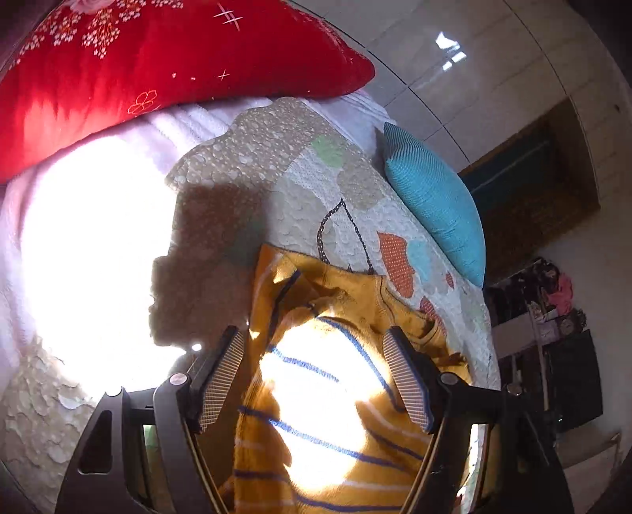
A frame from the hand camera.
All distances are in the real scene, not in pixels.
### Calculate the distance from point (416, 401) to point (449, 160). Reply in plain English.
That's roughly 87.9 in.

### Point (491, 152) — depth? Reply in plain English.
The camera is 78.4 in from point (491, 152).

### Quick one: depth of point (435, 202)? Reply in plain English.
Point (435, 202) sits about 18.4 in away.

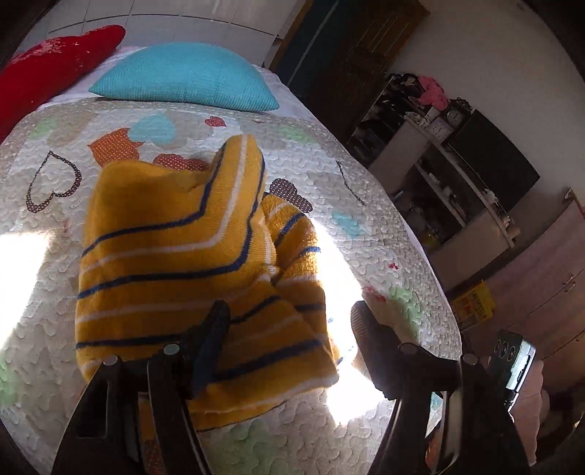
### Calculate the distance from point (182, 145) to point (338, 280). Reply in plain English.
That's roughly 12.7 in.

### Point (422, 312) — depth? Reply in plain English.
The camera is 13.1 in from point (422, 312).

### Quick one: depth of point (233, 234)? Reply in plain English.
Point (233, 234) sits about 6.0 in away.

